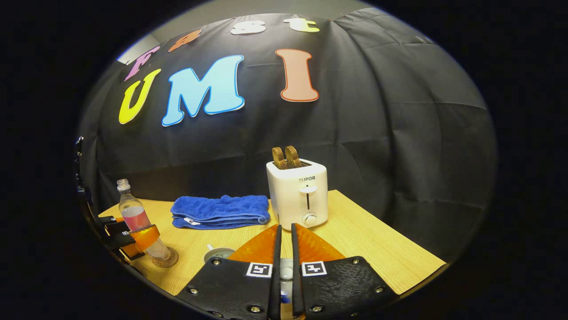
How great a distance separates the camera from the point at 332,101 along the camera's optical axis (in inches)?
20.23

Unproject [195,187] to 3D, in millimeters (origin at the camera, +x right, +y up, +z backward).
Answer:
(-336, -101, -457)

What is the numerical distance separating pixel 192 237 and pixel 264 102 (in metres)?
0.524

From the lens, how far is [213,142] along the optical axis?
44.4cm

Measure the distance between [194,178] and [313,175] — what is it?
1.424ft

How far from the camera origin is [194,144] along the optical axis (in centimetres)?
42.9

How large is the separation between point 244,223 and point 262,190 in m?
0.193

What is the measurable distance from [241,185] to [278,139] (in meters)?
0.232

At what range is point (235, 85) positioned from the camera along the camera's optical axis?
0.421 meters

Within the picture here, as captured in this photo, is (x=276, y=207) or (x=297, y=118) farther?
(x=297, y=118)

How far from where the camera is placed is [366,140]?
474 millimetres

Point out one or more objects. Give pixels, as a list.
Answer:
- lid (286, 269)

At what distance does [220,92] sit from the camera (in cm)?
41.3

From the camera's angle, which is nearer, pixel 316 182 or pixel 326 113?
pixel 316 182

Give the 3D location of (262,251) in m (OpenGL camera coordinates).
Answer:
(-0.016, -0.074, -0.085)

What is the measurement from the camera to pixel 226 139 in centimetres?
45.3

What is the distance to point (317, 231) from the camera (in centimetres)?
28.4

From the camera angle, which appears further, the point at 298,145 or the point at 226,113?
the point at 298,145
